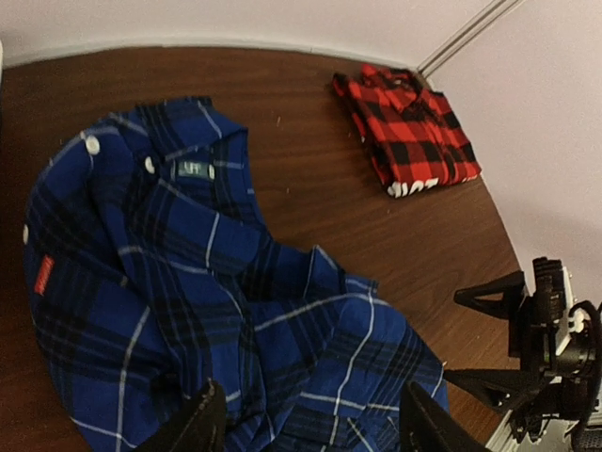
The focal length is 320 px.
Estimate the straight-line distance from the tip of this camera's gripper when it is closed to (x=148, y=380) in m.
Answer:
0.147

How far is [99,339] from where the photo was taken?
0.170m

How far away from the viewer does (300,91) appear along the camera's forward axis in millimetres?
417

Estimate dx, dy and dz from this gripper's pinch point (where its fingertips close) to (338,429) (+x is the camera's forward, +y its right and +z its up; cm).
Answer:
(15.0, 2.5, -11.9)

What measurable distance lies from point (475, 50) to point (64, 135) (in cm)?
79.8

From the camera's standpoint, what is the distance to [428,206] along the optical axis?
0.472 metres

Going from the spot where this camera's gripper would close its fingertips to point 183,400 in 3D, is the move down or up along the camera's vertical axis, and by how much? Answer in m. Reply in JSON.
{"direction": "down", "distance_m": 0.057}

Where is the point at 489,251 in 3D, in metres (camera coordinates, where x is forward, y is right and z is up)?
(0.533, 0.342, -0.031)

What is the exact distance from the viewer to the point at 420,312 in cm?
38.8

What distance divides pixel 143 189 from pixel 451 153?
0.478 metres

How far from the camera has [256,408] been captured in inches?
7.59

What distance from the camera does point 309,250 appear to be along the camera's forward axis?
33.5 cm

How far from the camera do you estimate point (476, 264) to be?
494 millimetres

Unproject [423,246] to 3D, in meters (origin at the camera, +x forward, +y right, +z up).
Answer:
(0.434, 0.164, -0.015)

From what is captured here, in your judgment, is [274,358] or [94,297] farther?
[274,358]

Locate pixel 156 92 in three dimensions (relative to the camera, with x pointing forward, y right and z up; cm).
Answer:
(30.4, -17.1, 16.0)

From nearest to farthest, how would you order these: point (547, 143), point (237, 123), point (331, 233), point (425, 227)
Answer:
point (237, 123) → point (331, 233) → point (425, 227) → point (547, 143)

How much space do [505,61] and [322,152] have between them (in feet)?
1.739

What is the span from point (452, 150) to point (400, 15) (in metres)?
0.278

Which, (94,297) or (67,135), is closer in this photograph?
(94,297)

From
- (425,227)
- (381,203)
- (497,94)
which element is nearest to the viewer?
(381,203)

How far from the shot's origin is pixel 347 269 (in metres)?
0.351

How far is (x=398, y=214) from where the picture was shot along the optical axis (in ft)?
1.404

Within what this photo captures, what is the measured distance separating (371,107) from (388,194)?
129mm

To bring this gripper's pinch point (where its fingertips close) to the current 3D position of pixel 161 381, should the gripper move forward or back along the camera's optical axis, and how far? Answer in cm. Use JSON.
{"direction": "forward", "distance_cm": 9.5}

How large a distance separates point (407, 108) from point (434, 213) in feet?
0.587

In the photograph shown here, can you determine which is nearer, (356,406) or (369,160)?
(356,406)
